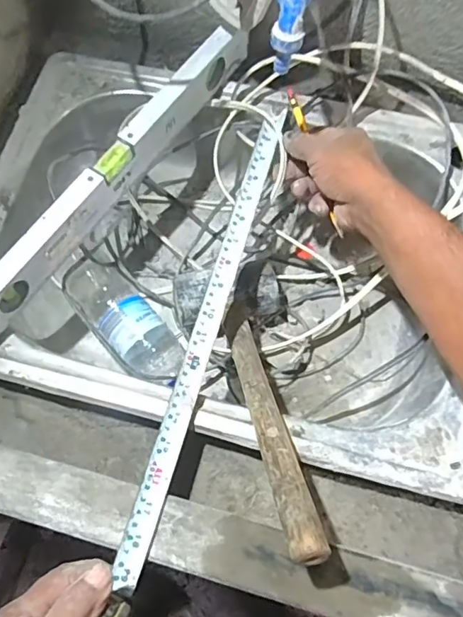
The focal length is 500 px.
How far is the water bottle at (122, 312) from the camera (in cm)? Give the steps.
Edges: (73, 264), (175, 378)
Real size ≈ 17.7 cm
Apparent size = √((175 − 73)² + (378 − 264)²) = 153 px
Depth = focal length × real size ÷ apparent size = 500 × 17.7 ÷ 153 = 57.8 cm
